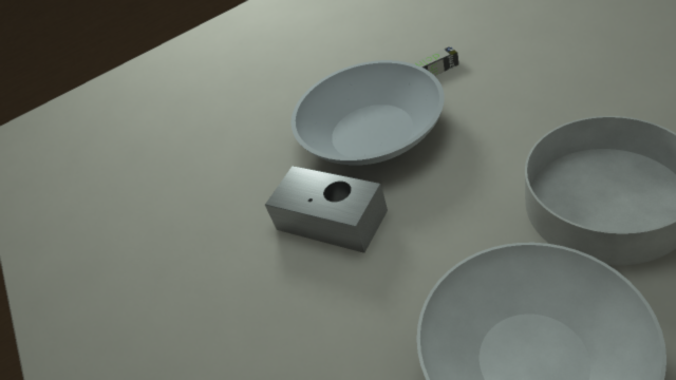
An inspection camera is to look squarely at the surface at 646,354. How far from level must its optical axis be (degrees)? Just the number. 41
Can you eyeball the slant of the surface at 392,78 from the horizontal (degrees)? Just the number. 48
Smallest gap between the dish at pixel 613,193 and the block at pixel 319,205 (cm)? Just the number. 12.3
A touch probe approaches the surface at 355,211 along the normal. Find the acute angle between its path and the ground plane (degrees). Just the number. 90
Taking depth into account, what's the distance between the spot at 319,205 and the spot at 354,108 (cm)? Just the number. 17.1
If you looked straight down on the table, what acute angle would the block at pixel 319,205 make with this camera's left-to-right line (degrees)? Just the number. 27
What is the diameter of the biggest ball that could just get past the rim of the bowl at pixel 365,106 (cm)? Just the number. 15.0
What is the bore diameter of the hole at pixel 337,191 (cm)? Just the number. 2.6
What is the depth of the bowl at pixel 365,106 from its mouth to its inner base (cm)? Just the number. 3.4
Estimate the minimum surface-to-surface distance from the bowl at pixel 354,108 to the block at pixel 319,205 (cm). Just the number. 1.5
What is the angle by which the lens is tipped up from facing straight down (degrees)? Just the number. 46
